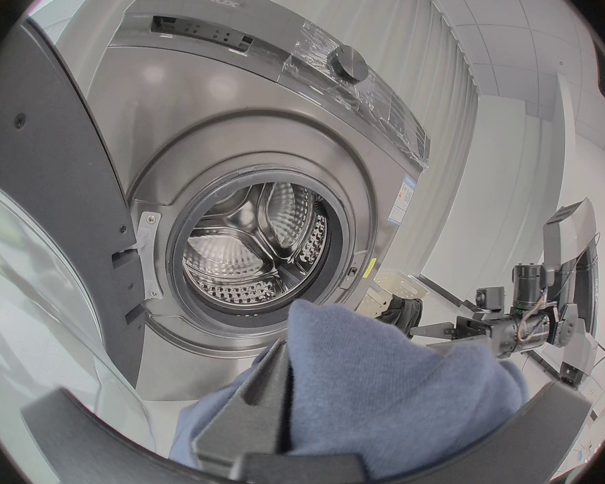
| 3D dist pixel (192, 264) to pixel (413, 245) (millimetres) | 1946 |
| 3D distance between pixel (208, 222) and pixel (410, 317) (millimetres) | 816 |
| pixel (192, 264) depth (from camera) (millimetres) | 488 |
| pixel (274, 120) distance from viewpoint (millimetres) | 193 |
